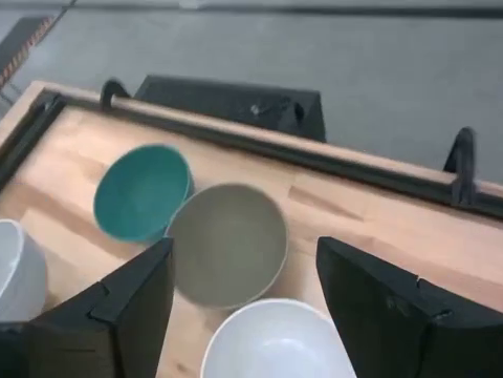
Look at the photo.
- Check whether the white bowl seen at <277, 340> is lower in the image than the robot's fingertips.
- Yes.
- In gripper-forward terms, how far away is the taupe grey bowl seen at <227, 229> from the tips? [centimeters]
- Estimated 29.4 cm.
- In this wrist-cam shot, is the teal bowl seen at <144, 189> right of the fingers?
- no
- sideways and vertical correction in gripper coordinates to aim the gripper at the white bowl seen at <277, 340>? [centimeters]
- Go 5.6 cm to the right and 21.8 cm down.
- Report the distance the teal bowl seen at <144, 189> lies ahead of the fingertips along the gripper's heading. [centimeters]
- 39.8 cm along the approach axis.
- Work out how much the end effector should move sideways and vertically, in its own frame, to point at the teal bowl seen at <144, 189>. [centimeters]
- Aligning the claw with the teal bowl seen at <144, 189> in the end effector's frame takes 11.8 cm to the left and 12.8 cm down.
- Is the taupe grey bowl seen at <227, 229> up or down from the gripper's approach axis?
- Shift down.
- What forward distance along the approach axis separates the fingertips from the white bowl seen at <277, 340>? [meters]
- Approx. 0.183 m.
